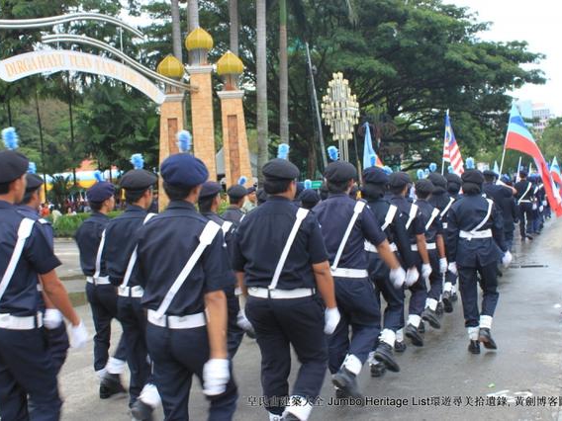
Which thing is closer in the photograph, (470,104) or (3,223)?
(3,223)

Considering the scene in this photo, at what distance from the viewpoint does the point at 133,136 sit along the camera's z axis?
93.0 ft

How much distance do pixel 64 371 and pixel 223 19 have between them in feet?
83.4

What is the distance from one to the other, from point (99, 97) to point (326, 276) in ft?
78.4

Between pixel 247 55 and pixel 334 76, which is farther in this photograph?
pixel 247 55

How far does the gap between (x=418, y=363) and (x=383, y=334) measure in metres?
0.65

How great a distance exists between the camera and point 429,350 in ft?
22.2

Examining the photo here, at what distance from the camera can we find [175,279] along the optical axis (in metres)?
3.52

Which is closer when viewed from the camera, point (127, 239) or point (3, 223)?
point (3, 223)

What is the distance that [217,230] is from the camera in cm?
355

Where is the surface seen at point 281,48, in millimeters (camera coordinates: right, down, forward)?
(19, -5893, 22018)

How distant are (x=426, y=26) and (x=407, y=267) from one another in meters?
24.5

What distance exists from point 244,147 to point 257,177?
593 cm

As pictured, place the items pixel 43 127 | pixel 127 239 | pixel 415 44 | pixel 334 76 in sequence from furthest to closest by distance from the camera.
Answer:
pixel 43 127, pixel 415 44, pixel 334 76, pixel 127 239

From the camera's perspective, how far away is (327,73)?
31999mm

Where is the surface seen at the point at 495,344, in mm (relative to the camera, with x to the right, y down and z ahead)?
(2344, 1467, 6579)

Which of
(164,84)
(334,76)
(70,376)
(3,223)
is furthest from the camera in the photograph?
(334,76)

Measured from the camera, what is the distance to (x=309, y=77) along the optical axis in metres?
31.9

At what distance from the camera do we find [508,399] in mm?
5105

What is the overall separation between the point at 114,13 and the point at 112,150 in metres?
7.00

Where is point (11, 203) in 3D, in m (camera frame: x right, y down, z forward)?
(-1.67, -0.05, 3.77)

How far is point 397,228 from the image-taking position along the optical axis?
6178 mm

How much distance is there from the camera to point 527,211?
17350mm
